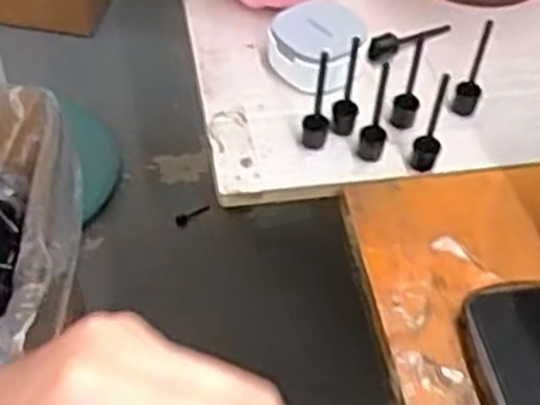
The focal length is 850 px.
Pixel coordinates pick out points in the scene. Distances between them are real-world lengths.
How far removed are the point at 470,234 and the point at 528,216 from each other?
37 millimetres

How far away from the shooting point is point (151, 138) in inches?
57.39

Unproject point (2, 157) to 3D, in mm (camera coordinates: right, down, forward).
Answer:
(-287, -49, 897)

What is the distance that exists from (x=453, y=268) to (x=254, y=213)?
913 mm

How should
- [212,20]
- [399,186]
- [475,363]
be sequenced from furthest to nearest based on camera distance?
[212,20], [399,186], [475,363]

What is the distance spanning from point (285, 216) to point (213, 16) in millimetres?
755

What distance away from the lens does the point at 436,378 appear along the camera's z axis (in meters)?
0.379

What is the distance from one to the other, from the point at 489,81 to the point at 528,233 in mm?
110

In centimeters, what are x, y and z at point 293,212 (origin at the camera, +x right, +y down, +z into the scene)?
(3.6, 1.3, 128.7)

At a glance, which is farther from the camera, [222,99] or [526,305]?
[222,99]

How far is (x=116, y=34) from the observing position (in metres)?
1.635

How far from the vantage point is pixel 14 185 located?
0.902 meters

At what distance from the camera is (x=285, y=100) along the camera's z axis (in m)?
0.493

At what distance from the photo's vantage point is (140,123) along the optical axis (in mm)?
1503

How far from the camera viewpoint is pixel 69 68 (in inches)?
66.35

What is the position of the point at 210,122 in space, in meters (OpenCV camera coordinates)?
(-0.034, -0.046, 0.477)

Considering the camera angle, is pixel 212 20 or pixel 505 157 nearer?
pixel 505 157

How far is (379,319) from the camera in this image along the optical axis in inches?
15.71

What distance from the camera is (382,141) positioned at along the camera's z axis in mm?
463

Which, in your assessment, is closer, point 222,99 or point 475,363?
point 475,363

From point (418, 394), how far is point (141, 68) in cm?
136.1

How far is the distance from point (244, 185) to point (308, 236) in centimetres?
81.7

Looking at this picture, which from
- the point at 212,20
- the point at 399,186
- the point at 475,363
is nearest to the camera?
the point at 475,363
